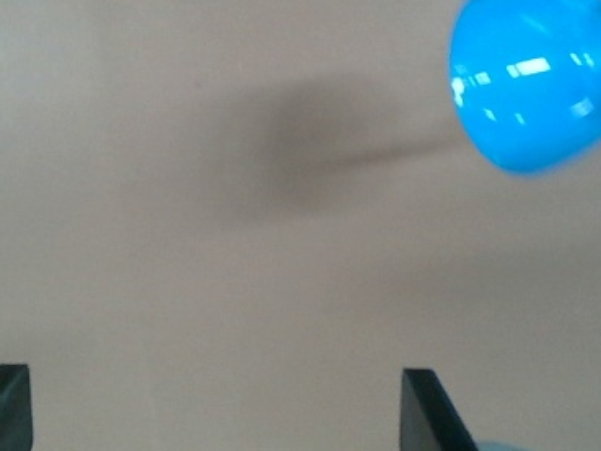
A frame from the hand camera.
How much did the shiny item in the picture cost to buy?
The photo doesn't show a price, so I can't tell what it cost.
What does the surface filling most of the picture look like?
It is a plain, smooth-looking greyish-beige surface with some soft shadows.
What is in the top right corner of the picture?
It is a glossy, rounded blue object, though exactly what it is isn't clear.
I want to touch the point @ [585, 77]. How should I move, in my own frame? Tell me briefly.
Looks like 17.3 centimetres right, 7.9 centimetres up and 15.7 centimetres forward.
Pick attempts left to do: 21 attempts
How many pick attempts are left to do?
There are 21 attempts left to do.
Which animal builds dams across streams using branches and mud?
The beaver builds dams across streams using branches and mud.
